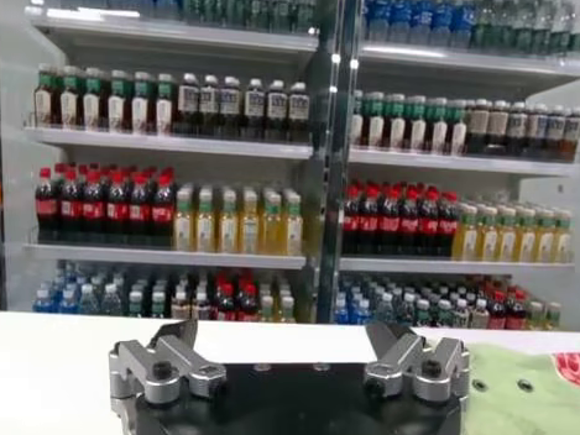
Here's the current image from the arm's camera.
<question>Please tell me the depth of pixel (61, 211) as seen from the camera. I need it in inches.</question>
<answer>44.9 in</answer>
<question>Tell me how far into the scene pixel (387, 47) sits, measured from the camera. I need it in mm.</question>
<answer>1249 mm</answer>
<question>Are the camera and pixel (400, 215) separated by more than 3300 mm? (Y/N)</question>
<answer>N</answer>
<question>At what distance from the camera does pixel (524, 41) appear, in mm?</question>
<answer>1332 mm</answer>
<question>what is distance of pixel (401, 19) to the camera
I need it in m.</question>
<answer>1.260 m</answer>
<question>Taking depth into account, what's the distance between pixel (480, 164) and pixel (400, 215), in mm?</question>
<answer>294 mm</answer>
